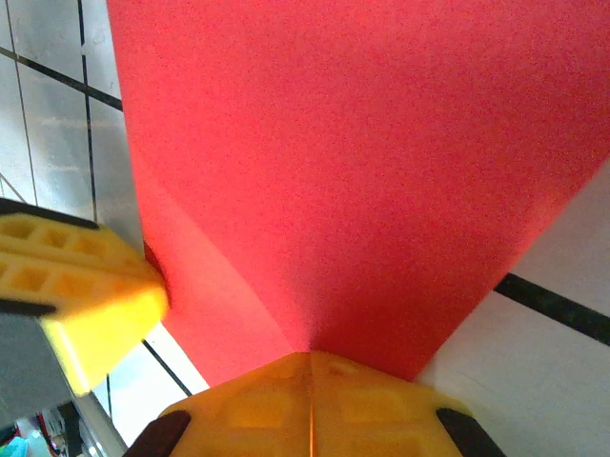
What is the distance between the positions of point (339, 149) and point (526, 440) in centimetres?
6.0

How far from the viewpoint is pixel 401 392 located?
69 millimetres

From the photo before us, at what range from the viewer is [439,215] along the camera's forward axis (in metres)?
0.062

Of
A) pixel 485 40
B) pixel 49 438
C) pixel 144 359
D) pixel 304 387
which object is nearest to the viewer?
pixel 485 40

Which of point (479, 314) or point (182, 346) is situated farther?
point (182, 346)

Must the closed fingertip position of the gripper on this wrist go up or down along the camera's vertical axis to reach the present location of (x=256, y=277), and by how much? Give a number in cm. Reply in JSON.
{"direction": "up", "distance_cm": 2.3}

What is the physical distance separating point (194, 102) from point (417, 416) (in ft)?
0.295

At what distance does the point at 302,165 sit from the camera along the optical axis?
79mm

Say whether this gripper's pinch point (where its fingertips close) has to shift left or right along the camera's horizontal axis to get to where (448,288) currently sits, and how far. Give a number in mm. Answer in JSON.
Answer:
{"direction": "right", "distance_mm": 23}

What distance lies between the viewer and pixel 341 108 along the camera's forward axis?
0.069 metres

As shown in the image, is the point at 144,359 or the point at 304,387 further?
the point at 144,359

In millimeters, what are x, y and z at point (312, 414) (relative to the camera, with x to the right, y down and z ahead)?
(1, 32, 65)

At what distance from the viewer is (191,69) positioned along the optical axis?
98mm

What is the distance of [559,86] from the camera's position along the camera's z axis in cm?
4.7

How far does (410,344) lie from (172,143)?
3.46 inches

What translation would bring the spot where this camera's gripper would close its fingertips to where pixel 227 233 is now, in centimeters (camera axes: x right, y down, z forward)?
(-2.3, -3.4, 1.1)

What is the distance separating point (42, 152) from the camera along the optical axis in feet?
0.703

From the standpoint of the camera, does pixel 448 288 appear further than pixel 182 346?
No

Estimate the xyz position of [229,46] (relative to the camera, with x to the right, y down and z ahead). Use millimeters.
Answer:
(-17, -42, 85)

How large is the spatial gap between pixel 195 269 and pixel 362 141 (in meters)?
0.075

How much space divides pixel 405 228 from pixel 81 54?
152 mm

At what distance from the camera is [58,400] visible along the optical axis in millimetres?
120

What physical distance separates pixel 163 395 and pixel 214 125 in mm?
130

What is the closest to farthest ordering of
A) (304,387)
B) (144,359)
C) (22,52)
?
1. (304,387)
2. (144,359)
3. (22,52)

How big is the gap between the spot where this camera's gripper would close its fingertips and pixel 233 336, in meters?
0.032

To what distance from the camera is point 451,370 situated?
69mm

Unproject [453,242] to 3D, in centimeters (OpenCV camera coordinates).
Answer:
(2.4, 0.2, 6.2)
